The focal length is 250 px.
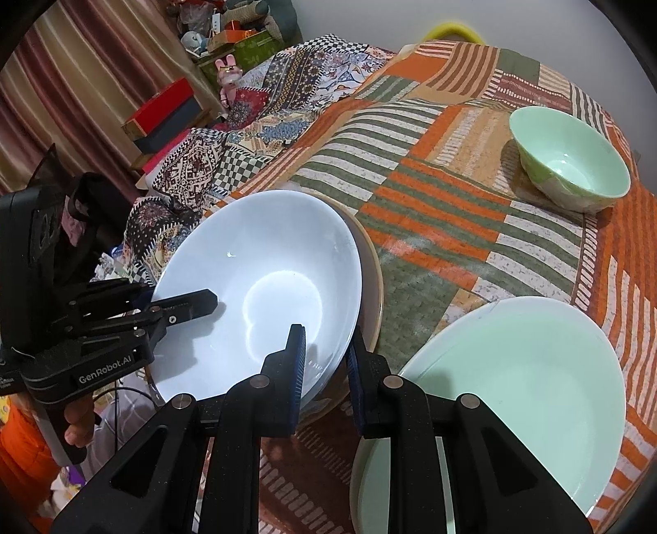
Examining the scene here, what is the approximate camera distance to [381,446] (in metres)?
0.102

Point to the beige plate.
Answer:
(371, 279)

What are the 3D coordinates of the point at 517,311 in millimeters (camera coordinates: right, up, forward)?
(115, -23, 115)

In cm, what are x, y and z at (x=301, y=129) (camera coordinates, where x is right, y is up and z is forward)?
(-4.8, 34.1, 53.3)

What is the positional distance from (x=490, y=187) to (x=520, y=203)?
0.111 feet

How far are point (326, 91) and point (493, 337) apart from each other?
2.447 ft

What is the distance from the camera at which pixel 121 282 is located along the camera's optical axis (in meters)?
0.155

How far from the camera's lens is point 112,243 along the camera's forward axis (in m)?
0.993

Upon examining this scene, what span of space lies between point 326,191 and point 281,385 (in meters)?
0.203

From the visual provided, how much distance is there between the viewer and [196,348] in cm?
15.5

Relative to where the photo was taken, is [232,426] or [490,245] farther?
[490,245]

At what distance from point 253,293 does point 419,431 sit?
5.77 inches

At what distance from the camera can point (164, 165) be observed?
57.6 cm

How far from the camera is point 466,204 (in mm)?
189

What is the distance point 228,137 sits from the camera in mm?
536

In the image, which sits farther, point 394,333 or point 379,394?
point 394,333

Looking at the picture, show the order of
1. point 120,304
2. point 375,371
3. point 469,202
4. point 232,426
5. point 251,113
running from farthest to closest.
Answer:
point 251,113
point 469,202
point 120,304
point 375,371
point 232,426

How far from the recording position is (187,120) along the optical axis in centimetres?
75.2
